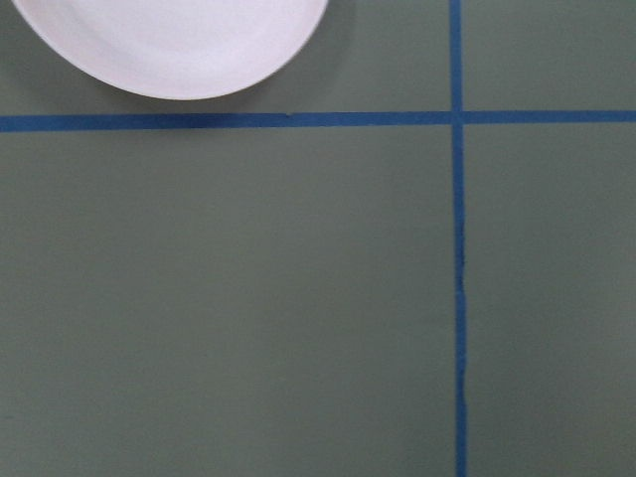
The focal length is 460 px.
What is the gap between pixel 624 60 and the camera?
395 millimetres

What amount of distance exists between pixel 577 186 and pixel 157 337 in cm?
35.6

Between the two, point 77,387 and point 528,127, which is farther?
point 528,127

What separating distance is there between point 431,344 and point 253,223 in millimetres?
170

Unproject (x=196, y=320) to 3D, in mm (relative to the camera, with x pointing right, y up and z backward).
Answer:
(-83, -55, -316)

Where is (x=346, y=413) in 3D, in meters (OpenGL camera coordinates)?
(0.021, -0.131, -0.350)

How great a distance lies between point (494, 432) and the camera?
1.267 feet

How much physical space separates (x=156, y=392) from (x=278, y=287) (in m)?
0.108

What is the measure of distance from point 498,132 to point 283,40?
185 millimetres

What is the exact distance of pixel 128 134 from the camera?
0.974 feet

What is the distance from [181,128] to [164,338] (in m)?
0.141

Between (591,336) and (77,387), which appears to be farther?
(591,336)

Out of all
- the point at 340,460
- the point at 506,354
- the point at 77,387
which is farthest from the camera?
the point at 506,354

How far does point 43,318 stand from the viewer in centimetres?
29.1

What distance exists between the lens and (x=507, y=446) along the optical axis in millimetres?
391

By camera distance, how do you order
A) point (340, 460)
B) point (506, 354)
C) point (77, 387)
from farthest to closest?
point (506, 354), point (340, 460), point (77, 387)

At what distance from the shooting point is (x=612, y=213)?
1.322ft

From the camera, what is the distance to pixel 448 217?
36.1 cm

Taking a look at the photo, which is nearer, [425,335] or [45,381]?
[45,381]

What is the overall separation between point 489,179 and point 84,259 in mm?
301

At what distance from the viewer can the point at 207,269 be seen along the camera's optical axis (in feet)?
1.035

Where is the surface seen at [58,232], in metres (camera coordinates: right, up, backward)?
(-0.164, 0.005, -0.290)

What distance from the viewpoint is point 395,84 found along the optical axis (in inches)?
13.44
